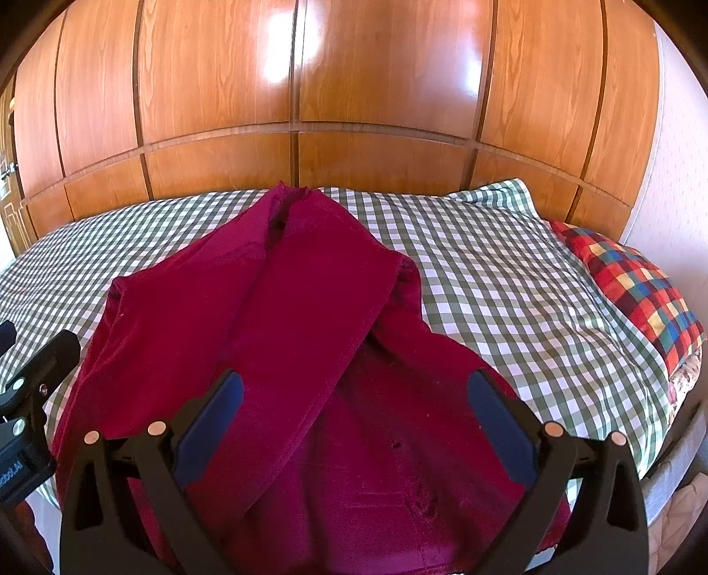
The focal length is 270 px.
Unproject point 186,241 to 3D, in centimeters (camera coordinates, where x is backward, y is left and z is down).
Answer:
(-37.0, 26.0, -8.5)

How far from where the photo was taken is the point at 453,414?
17.9 centimetres

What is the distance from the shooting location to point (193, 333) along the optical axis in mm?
222

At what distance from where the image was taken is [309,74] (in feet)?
1.249

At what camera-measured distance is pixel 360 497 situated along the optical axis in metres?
0.138

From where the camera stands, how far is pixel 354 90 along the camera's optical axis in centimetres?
40.7

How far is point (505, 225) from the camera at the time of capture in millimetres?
462

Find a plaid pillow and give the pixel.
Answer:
[632,284]

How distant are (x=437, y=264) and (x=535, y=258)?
0.757ft

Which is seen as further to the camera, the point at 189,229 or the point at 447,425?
the point at 189,229

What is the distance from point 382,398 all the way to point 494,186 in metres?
0.563

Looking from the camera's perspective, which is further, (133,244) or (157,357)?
(133,244)

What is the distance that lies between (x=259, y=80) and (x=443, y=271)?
487 mm

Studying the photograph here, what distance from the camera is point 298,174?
51.3 cm

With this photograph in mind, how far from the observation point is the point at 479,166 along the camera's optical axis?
0.508 metres

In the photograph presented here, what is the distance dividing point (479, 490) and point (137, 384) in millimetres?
284

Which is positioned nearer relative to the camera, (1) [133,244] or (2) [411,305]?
(2) [411,305]

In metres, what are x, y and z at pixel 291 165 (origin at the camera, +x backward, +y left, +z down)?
(-0.499, 0.119, -0.265)
